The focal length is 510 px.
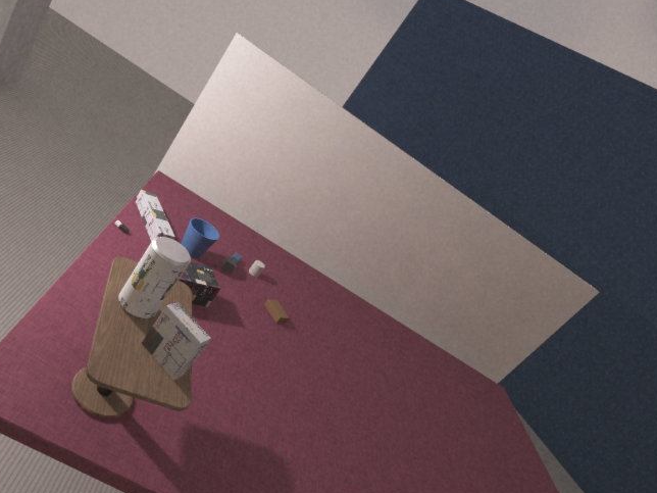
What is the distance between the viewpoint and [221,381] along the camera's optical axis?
1.056m

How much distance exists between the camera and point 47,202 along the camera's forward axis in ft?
8.004

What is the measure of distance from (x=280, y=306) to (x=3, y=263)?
50.83 inches

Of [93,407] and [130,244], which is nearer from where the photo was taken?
[93,407]

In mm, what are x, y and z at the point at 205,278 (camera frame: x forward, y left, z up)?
(1206, 300, -76)

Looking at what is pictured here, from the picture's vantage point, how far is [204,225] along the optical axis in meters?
1.406

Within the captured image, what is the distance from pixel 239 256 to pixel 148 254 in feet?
2.558

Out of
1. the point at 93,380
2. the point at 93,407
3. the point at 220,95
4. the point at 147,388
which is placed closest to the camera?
the point at 93,380

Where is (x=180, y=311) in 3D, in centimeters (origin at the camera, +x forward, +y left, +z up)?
(71.8, 21.6, -9.4)

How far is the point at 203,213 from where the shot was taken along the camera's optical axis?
5.357ft

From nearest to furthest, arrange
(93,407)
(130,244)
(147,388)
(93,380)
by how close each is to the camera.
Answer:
(93,380) → (147,388) → (93,407) → (130,244)

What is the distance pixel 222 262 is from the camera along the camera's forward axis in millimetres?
1445

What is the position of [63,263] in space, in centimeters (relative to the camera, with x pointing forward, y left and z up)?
(217.1, 118.7, -7.7)

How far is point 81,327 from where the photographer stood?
91.8 cm

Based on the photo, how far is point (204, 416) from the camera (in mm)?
946

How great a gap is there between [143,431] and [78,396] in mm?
123

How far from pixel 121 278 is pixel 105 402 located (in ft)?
0.685

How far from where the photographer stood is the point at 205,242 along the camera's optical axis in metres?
1.341

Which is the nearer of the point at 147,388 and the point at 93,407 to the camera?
the point at 147,388

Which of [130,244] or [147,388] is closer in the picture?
[147,388]

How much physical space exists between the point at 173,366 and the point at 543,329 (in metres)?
1.722

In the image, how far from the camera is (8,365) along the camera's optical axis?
0.758m

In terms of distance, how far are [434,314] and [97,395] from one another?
144.6 cm
